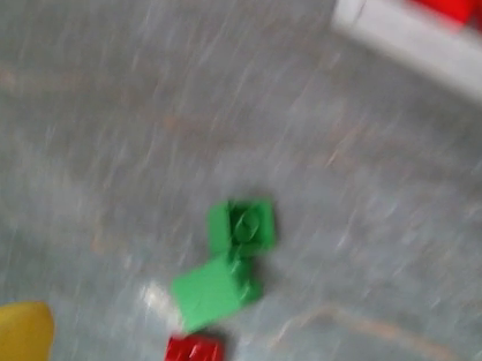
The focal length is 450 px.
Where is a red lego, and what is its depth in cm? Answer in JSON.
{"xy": [194, 360], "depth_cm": 26.8}
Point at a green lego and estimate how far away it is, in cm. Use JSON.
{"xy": [219, 288], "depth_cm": 25.9}
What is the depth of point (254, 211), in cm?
28.1
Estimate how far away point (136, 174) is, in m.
0.324
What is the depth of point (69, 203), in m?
0.332
